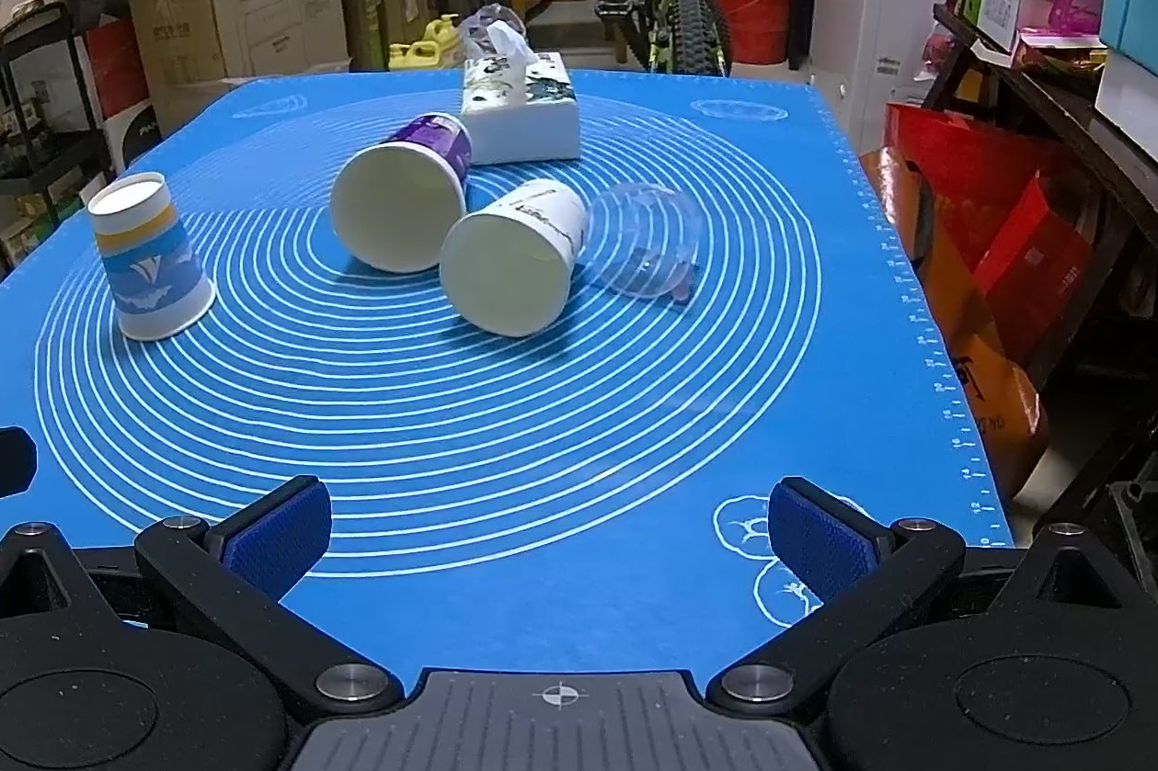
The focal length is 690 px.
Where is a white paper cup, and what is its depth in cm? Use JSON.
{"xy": [508, 257], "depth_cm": 33.6}
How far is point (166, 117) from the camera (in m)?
1.172
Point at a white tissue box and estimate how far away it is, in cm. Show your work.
Location: (518, 117)
Opposite edges: (460, 112), (577, 104)
Size in pixels = sqrt((577 - 460)**2 + (112 - 104)**2) = 117 px
Real size ~ 8.8 cm
Distance from the camera = focal length * real size / size in pixels = 690 * 8.8 / 117 = 51.9 cm
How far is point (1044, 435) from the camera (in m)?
0.639
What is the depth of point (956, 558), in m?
0.077
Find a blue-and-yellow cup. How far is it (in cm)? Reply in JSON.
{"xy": [160, 287], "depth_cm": 35.6}
